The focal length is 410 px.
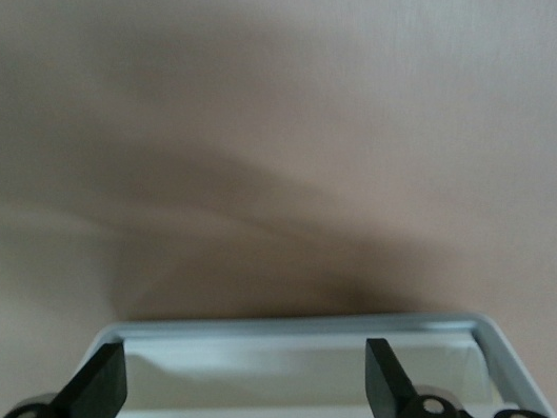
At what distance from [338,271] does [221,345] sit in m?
0.099

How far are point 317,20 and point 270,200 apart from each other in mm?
108

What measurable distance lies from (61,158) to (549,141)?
11.47 inches

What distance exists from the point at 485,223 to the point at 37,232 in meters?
0.299

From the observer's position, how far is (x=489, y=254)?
0.884 feet

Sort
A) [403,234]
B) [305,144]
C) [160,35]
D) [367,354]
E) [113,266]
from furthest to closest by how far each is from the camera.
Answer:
[113,266] > [403,234] > [305,144] > [160,35] > [367,354]

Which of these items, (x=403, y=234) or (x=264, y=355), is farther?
(x=264, y=355)

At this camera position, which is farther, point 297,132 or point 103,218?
point 103,218

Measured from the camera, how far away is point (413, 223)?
0.262 m

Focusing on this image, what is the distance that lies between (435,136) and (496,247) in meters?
0.091

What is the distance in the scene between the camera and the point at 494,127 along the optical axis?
0.230 m

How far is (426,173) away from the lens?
24.5 centimetres

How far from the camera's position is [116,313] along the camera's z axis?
312 mm

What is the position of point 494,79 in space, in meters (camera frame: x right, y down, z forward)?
(0.116, -0.070, 0.217)

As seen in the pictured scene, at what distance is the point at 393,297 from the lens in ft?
0.953

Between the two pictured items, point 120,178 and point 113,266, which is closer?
point 120,178

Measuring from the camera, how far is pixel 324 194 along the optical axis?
0.255 metres

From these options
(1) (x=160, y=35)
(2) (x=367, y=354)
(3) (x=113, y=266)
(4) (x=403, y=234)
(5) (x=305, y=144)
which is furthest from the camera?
(3) (x=113, y=266)

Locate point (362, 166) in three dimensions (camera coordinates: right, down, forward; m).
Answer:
(0.050, -0.025, 0.245)

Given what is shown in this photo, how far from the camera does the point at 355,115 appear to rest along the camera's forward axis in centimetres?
23.1

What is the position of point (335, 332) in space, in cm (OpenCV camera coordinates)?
(4.0, 8.6, 28.8)

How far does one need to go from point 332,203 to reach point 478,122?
0.096m

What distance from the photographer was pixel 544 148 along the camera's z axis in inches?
9.22
